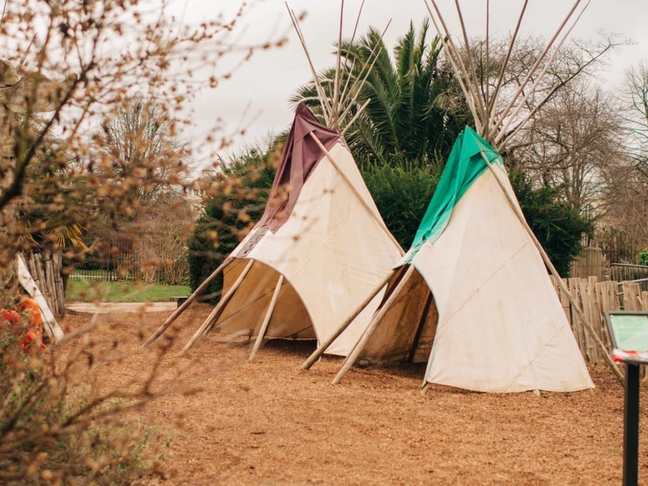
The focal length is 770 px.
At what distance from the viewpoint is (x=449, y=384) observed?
7180 millimetres

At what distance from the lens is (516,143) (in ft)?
79.1

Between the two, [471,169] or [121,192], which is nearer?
[121,192]

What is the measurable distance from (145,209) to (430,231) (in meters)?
5.81

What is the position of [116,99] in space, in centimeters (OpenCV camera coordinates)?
(-67, -46, 247)

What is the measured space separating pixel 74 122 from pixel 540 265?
6.24m

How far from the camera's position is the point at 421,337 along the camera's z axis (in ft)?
30.5

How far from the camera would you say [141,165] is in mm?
2404

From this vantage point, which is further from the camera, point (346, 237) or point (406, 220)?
point (406, 220)

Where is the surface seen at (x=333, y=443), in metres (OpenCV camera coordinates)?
(0.07, 1.38, 5.32)

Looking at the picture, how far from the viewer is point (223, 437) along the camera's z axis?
5392 millimetres

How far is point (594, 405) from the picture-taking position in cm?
678

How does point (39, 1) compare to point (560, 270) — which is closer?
point (39, 1)

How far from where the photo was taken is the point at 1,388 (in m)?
3.13

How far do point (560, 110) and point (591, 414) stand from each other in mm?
20589

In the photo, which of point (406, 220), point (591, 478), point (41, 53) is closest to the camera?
point (41, 53)

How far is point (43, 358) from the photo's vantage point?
124 inches

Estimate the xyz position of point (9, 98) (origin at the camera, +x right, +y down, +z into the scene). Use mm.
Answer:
(-1457, -669, 3577)

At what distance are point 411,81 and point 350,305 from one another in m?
13.3

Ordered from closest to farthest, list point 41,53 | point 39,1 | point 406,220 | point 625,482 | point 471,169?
point 41,53 → point 39,1 → point 625,482 → point 471,169 → point 406,220

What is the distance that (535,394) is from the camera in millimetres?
7050

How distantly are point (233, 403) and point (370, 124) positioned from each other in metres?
16.1

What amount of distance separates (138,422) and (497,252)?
13.9 feet
